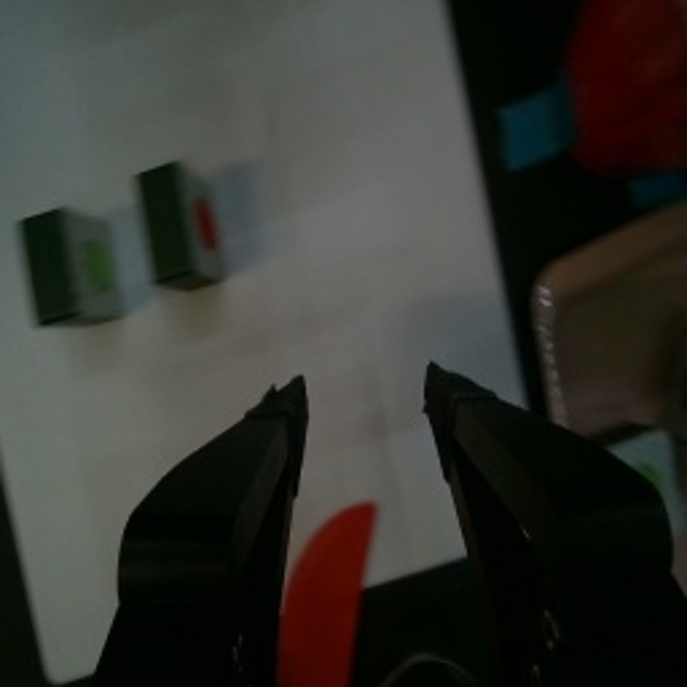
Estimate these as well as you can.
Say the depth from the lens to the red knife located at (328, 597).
Estimated at 21 centimeters.
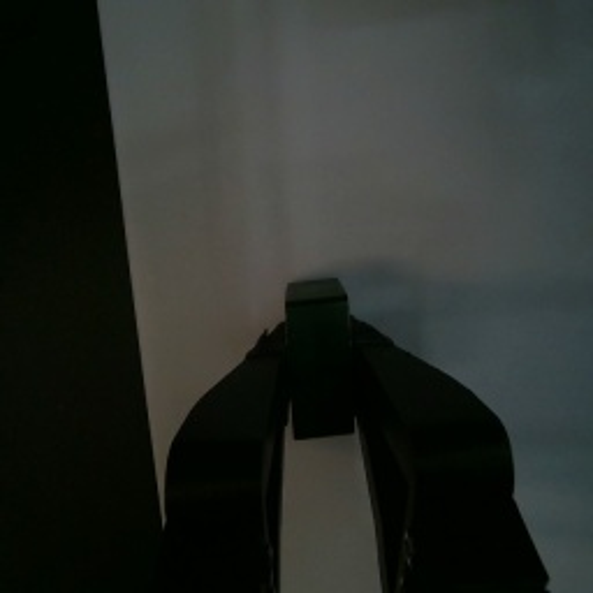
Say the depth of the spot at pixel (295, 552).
Estimated at 17 centimeters.
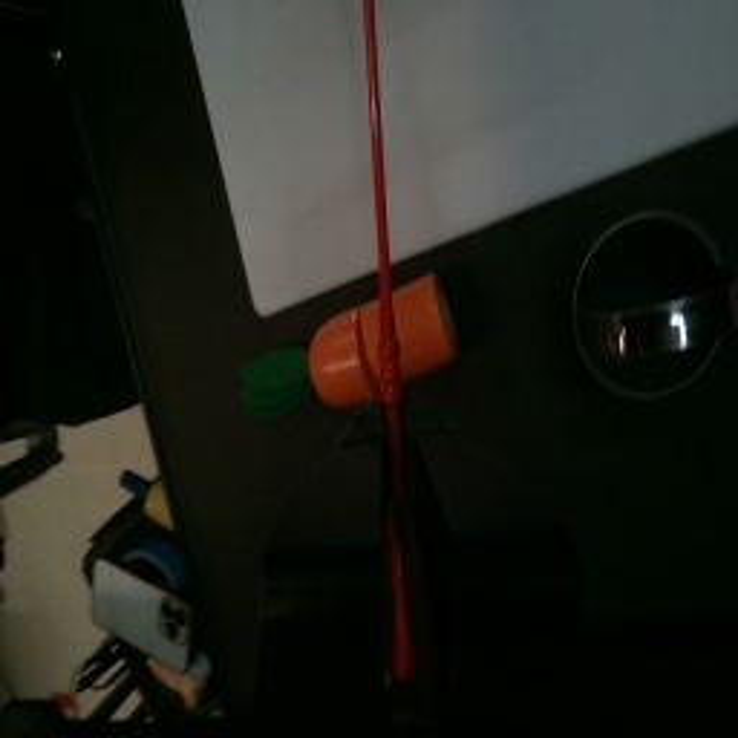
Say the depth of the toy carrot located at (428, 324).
Estimated at 20 centimeters.
